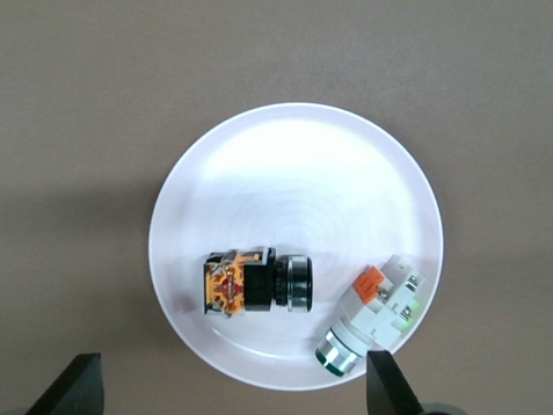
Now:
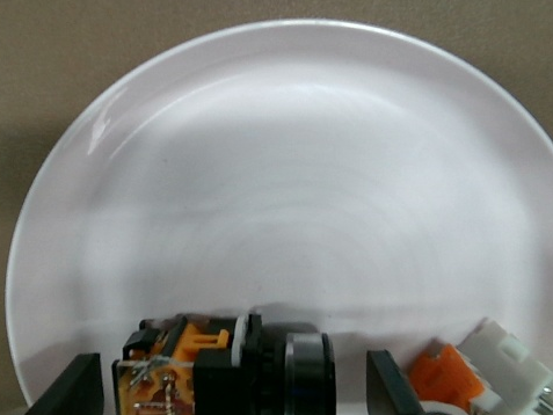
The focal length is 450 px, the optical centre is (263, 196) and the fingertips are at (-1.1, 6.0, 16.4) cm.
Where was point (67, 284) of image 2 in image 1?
[177, 232]
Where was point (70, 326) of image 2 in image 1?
[176, 254]
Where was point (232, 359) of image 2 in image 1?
[262, 262]
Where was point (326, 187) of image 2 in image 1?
[309, 182]
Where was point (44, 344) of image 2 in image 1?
[164, 262]
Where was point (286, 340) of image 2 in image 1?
[288, 259]
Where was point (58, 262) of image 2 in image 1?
[173, 220]
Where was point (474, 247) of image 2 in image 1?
[386, 215]
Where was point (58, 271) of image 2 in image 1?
[173, 226]
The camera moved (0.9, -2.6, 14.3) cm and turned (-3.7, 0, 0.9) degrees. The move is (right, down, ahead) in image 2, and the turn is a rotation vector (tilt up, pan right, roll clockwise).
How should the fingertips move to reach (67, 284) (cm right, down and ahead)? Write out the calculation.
Same point in image 1: (177, 232)
Lens distortion: small
Without the rotation = (177, 232) rotated by (3.7, 0, -0.9) degrees = (178, 204)
Disparity in x = 178 − 67 = 111 px
Pixels from centre = 178 − 263 = -85 px
Depth = (focal length × move right − pixels from centre × move ahead) ÷ disparity = (450 × 0.9 − (-85) × 14.3) ÷ 111 = (405 − (-1215.5)) ÷ 111 = 1620.5 ÷ 111 = 14.6 cm
Right of the camera = (x − centre x) × depth ÷ focal length = (67 − 263) × 14.6 ÷ 450 = -6.4 cm
Down from the camera = (y − centre y) × depth ÷ focal length = (284 − 196) × 14.6 ÷ 450 = 2.9 cm
From the fingertips = (right, down, depth) − fingertips = (-6.4, 2.9, 14.6) − (-1.1, 6.0, 16.4) = (-5.3, -3.1, -1.8) cm
Is that point where the fingertips would close? no
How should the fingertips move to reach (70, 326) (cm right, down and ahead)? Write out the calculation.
Same point in image 1: (176, 254)
Lens distortion: small
Without the rotation = (176, 254) rotated by (3.7, 0, -0.9) degrees = (177, 226)
Disparity in x = 177 − 70 = 107 px
Pixels from centre = 177 − 263 = -86 px
Depth = (focal length × move right − pixels from centre × move ahead) ÷ disparity = (450 × 0.9 − (-86) × 14.3) ÷ 107 = (405 − (-1229.8)) ÷ 107 = 1634.8 ÷ 107 = 15.3 cm
Right of the camera = (x − centre x) × depth ÷ focal length = (70 − 263) × 15.3 ÷ 450 = -6.6 cm
Down from the camera = (y − centre y) × depth ÷ focal length = (326 − 196) × 15.3 ÷ 450 = 4.4 cm
From the fingertips = (right, down, depth) − fingertips = (-6.6, 4.4, 15.3) − (-1.1, 6.0, 16.4) = (-5.5, -1.6, -1.1) cm
Is that point where the fingertips would close? no
